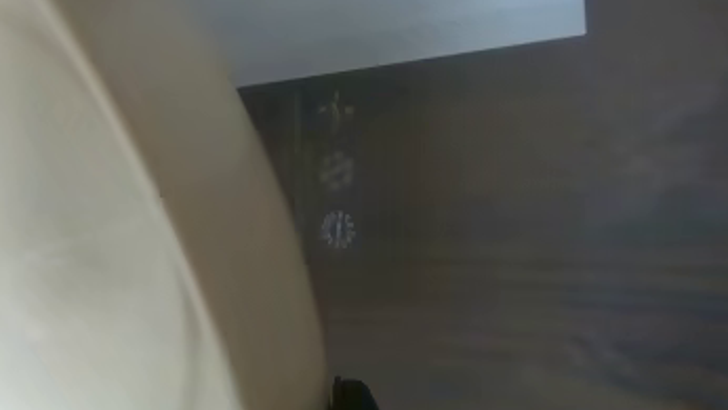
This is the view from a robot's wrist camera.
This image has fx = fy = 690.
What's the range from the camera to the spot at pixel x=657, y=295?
About 148 millimetres.

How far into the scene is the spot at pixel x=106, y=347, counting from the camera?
124 millimetres or so.

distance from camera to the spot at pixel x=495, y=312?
Maybe 164 millimetres.

